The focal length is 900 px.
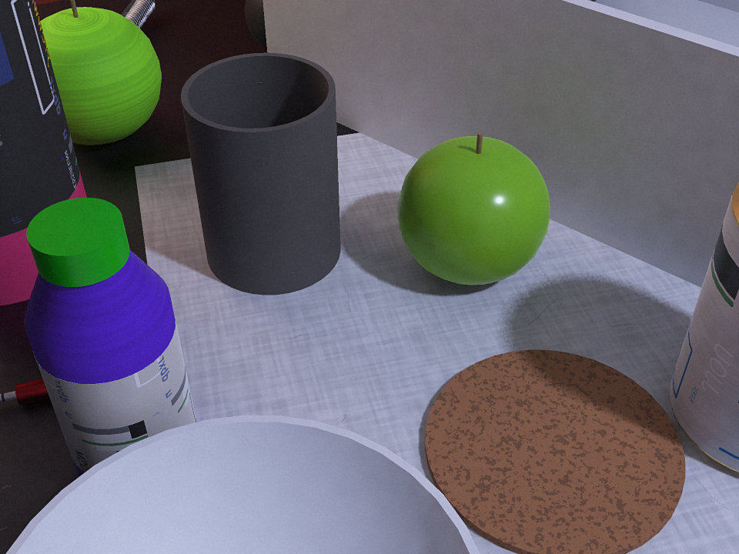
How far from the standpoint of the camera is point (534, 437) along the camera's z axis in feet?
1.214

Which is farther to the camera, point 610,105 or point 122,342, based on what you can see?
point 610,105

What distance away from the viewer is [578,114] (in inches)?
17.16

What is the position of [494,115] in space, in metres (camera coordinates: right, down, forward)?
(0.065, -0.084, 0.470)

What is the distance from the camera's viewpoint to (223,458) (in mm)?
325

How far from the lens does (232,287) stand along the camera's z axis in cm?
44.3

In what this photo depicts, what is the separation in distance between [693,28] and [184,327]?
1.413 feet

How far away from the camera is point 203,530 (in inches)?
12.82

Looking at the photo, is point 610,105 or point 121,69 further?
point 121,69

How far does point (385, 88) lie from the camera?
51.3 cm

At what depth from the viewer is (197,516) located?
326 millimetres

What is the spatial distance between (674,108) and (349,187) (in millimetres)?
181

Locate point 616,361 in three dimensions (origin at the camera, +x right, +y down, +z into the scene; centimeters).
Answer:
(11.1, 3.8, 40.7)

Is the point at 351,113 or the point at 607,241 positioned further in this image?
the point at 351,113

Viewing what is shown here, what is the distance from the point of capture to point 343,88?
53.5 cm

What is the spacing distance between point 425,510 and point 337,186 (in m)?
0.182

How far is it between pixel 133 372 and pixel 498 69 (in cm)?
24.7
